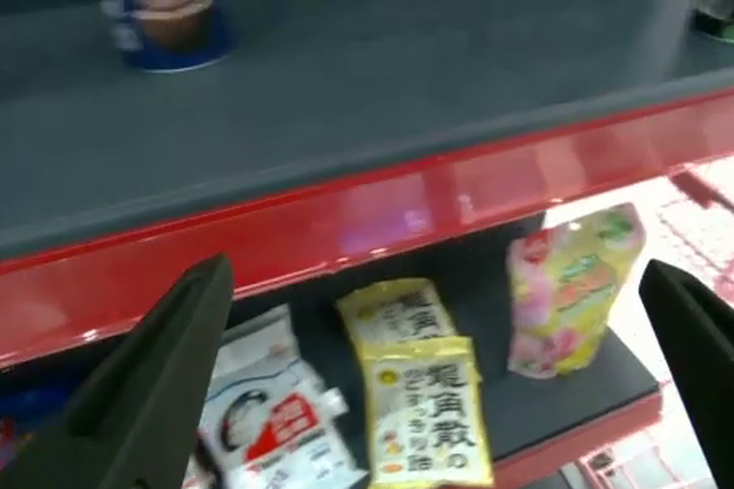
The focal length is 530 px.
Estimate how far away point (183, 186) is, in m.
0.229
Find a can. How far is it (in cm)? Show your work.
Location: (170, 33)
Edges: (113, 36), (229, 36)
Size in pixels = 229 - 113 = 116 px
True size ≈ 6.7 cm
Depth = focal length · true size / size in pixels = 530 · 6.7 / 116 = 30.6 cm
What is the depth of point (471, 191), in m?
0.259
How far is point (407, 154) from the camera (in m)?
0.246
